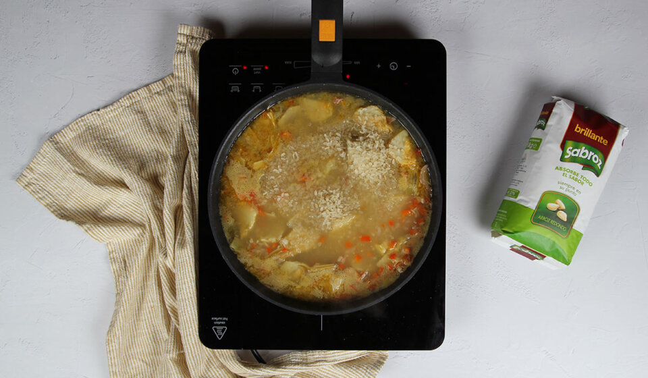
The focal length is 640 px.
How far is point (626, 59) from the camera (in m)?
0.75
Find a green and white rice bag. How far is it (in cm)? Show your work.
Location: (558, 182)
Endpoints: (524, 255), (590, 109)
Span in the image = √((590 − 524)² + (255 − 109)²) = 160 px
True span ≈ 17.5 cm
Distance = focal length × true span / span in the image = 640 × 17.5 / 160 = 70.0 cm
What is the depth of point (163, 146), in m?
0.75
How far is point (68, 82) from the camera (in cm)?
76.2
